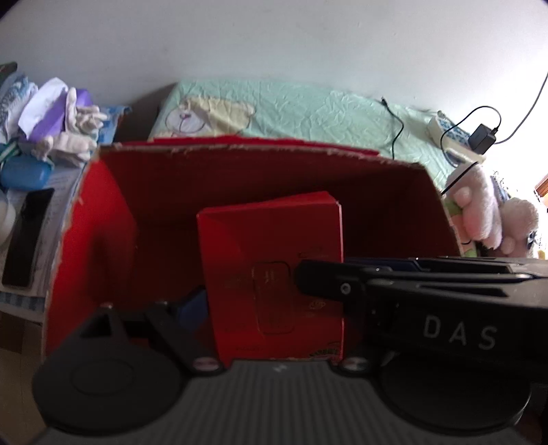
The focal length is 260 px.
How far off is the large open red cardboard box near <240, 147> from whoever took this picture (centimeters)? about 18.1 centimeters
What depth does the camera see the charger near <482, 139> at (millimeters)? about 418 millimeters
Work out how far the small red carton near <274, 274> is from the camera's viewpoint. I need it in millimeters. about 133 millimeters
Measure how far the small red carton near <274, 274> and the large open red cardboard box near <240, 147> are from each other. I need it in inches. about 4.0 inches
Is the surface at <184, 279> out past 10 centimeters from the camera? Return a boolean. true
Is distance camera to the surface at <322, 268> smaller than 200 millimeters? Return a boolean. true
